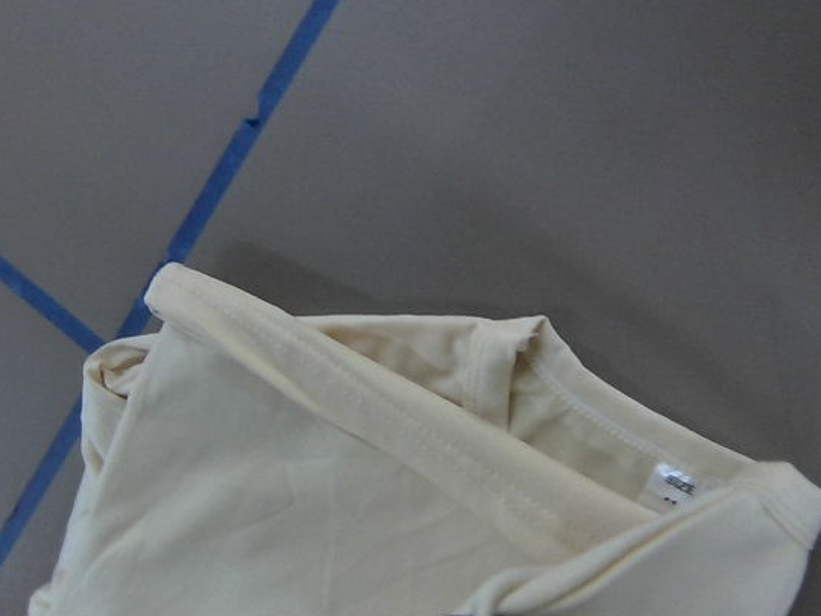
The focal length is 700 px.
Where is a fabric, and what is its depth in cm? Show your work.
Pixel: (337, 480)
Edge pixels: (84, 455), (742, 455)
Size in pixels = 742 - 84 = 658 px
Actual size ≈ 27.1 cm
Distance = focal length * actual size / size in pixels = 700 * 27.1 / 658 = 28.8 cm
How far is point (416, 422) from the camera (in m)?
0.271
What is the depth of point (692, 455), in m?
0.255
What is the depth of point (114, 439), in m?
0.298
